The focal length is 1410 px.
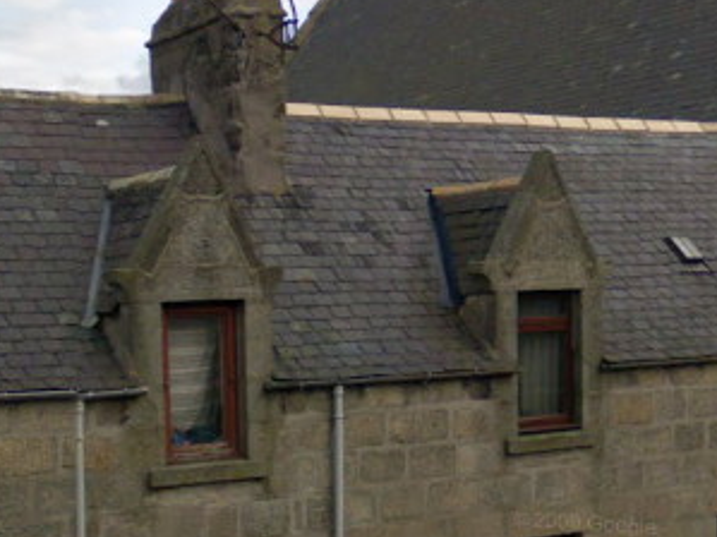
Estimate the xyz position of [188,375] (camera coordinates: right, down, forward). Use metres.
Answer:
(-1.61, 1.01, 13.19)

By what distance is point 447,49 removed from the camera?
32318mm

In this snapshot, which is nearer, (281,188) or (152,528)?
(152,528)

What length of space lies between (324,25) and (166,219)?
2758 cm

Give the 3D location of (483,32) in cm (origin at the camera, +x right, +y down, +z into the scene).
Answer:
(269, -516, 3158)

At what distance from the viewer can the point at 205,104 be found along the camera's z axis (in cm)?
1550

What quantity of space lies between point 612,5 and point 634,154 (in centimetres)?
1019

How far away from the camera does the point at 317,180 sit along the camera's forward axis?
52.0ft

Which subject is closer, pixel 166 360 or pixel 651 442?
pixel 166 360

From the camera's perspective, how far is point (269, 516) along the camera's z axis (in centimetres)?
1329

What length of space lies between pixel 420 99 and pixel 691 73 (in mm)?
8211

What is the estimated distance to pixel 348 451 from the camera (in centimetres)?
1375

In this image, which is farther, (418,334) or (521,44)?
(521,44)

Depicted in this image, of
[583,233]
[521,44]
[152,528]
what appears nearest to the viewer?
[152,528]

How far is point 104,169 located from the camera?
14.6m

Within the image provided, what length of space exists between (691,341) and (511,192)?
2.89 m

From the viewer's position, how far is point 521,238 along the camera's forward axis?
14.8 metres

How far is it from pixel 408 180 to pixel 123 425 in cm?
542

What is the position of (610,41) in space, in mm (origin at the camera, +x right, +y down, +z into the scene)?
(4703, -4252, 27287)

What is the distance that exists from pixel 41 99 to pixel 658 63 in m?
13.8

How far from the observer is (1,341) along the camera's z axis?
1236 cm

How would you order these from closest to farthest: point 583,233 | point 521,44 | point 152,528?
point 152,528, point 583,233, point 521,44

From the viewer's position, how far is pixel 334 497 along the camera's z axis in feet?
44.6
